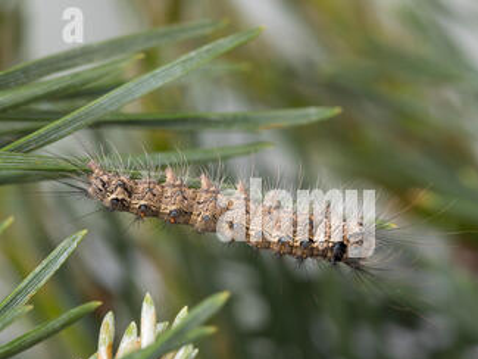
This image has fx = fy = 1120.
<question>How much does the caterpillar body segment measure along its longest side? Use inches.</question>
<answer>1.1</answer>
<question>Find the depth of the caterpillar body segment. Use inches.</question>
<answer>4.4</answer>
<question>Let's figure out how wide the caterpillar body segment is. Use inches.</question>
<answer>0.2</answer>
